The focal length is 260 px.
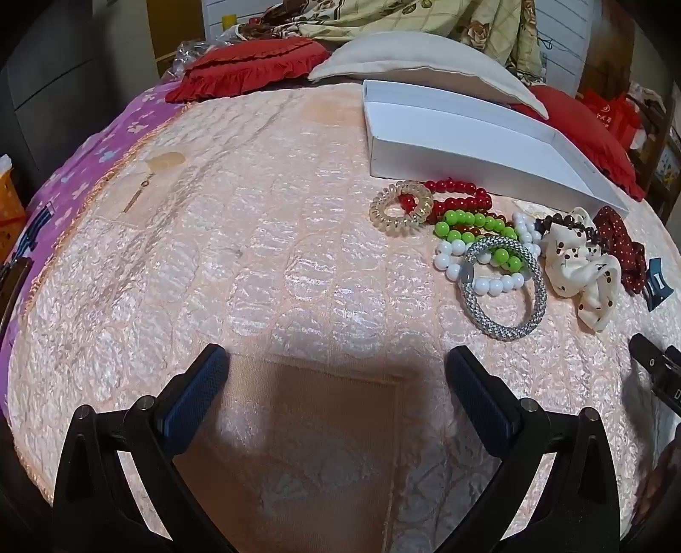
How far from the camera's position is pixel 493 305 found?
12.7cm

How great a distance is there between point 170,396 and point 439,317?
121 millimetres

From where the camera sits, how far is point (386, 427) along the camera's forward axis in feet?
0.308

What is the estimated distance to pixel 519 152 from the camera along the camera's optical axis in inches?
9.59

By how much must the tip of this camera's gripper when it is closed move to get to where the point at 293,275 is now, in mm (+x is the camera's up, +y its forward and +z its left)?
(36, 5, 22)

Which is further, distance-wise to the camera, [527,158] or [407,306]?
[527,158]

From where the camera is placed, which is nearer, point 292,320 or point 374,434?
point 374,434

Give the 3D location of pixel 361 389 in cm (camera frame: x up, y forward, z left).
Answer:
(-4.7, 10.3, -1.0)

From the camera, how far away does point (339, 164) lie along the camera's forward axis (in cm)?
19.8

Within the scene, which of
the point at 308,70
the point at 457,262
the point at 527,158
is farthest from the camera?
the point at 308,70

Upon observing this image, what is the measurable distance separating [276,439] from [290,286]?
0.244ft

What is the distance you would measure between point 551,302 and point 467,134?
9.01 inches

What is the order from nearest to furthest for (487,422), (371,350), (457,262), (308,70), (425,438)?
(487,422) < (425,438) < (371,350) < (457,262) < (308,70)

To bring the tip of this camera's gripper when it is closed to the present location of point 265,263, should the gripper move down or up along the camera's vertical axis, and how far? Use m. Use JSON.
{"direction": "up", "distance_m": 0.043}

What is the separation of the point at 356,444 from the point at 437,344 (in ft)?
0.192

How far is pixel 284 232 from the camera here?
154 mm

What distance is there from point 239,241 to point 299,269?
1.71 inches

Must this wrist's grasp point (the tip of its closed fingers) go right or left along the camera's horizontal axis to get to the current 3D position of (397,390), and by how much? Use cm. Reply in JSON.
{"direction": "right", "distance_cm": 2.6}

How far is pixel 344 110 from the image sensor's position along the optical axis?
0.274 metres

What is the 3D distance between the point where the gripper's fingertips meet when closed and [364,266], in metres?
0.045

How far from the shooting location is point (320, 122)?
0.819ft

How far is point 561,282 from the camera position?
0.394 feet

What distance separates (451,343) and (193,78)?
60.4 cm

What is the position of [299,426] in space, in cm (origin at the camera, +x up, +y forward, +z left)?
(-6.0, 9.4, 1.5)

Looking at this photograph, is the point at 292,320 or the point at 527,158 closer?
the point at 292,320

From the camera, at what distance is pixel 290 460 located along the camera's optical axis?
0.085 metres

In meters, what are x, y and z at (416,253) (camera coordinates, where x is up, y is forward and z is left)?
(0.015, 0.146, -0.045)
